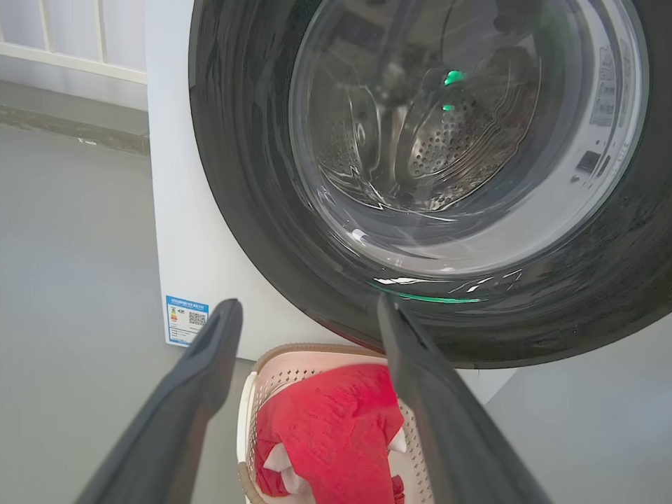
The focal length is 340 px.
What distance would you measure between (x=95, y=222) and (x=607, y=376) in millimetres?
1168

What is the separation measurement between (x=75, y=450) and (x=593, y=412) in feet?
2.85

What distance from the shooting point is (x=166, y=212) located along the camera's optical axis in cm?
40.4

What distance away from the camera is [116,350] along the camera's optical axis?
1.732ft

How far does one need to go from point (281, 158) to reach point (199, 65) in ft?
0.38

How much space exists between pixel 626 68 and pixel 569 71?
52mm

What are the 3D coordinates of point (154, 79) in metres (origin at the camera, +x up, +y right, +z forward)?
(0.170, -0.178, 0.320)

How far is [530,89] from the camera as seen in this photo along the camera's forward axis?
343 mm

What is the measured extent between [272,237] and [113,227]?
51.0cm

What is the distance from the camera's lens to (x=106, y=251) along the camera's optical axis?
66.0 centimetres

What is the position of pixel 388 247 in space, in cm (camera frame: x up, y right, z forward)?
(0.5, 6.4, 42.5)

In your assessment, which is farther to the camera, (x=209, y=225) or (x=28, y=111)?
(x=28, y=111)

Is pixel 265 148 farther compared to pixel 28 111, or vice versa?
pixel 28 111

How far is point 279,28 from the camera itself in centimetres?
29.2

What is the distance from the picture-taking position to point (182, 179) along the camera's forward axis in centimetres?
37.7

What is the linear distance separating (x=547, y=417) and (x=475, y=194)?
48.1cm

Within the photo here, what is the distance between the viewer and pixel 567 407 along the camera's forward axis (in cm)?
66.8

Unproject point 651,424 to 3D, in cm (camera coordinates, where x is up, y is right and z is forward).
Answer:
(-34.2, 62.5, 68.2)

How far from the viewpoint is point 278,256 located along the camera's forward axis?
396mm

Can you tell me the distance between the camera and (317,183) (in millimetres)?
392

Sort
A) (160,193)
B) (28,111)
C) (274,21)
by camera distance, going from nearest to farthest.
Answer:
1. (274,21)
2. (160,193)
3. (28,111)

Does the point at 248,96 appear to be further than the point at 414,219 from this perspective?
No

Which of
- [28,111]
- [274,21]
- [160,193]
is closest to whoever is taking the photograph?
[274,21]
